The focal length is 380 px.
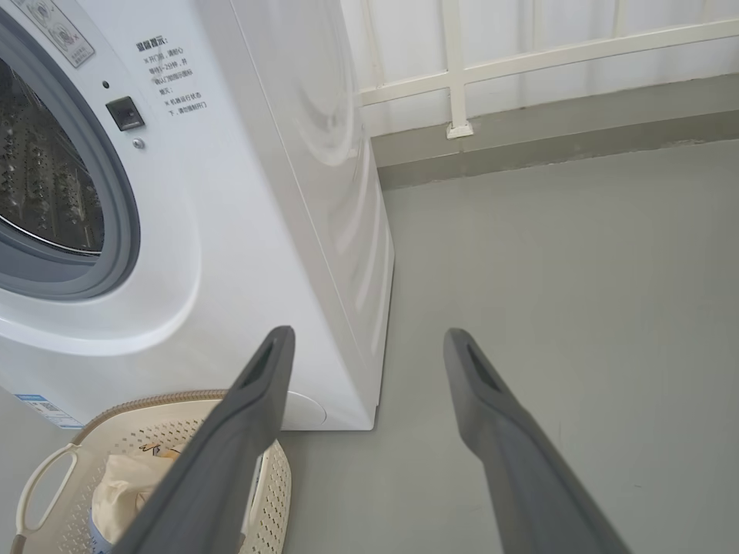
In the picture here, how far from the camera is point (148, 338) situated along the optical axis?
0.430m

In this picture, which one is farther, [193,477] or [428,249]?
[428,249]

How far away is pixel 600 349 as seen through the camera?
1.758 feet

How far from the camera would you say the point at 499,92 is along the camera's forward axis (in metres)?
1.061

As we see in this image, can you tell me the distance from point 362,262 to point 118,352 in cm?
32.3

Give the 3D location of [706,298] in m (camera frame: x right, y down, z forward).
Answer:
(0.492, 0.031, 0.557)

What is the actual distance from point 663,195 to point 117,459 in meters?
1.021

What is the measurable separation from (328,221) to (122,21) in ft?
0.757

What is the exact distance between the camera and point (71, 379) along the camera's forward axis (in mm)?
503

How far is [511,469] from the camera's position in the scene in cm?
6.7

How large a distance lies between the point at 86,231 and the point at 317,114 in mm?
348

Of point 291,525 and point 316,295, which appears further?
point 291,525

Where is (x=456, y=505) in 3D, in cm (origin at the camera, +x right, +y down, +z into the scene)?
(9.8, 25.7, 42.8)

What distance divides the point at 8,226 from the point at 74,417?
0.329m

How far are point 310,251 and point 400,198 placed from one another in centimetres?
71.1

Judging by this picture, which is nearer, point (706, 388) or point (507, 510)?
point (507, 510)

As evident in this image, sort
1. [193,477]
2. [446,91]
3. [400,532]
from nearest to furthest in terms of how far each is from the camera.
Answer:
[193,477], [400,532], [446,91]

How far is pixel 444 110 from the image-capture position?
3.459 ft

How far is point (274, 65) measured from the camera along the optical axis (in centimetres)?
29.6

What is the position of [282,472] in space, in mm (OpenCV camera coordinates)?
(-103, 233, 447)

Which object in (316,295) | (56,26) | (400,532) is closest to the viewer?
(56,26)

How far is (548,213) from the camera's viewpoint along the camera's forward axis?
2.665 ft

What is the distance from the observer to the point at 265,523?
38.0 centimetres
